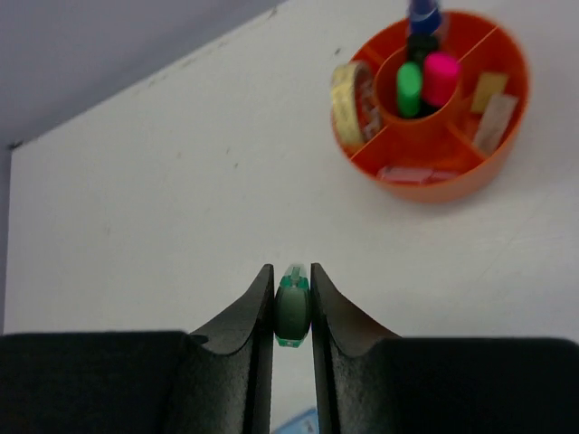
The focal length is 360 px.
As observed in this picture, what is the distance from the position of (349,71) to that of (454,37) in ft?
0.344

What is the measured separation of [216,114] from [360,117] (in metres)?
0.280

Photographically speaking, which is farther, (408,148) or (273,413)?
(273,413)

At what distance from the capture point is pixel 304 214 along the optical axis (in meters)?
0.417

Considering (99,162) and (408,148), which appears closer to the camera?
(408,148)

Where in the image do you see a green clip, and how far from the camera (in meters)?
(291, 312), 0.114 meters

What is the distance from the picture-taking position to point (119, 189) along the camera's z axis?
1.883 feet

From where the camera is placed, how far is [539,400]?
0.099ft

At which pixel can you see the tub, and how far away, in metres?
[434, 186], 0.268 metres

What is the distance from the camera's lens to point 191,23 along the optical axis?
1.751 feet

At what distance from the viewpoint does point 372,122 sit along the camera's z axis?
0.996 feet

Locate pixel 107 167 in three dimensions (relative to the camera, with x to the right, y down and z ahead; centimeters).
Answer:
(-32.1, -9.3, 59.9)

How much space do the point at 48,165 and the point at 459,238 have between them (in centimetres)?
73.6

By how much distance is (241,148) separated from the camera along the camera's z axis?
474mm

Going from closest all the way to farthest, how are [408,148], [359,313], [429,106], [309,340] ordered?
[359,313]
[429,106]
[408,148]
[309,340]

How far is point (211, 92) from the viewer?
1.691 feet

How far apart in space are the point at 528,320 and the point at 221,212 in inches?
14.13

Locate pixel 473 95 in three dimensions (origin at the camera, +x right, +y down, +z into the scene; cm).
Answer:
(15.7, -11.3, 31.3)

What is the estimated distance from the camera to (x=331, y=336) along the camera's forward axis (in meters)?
0.079
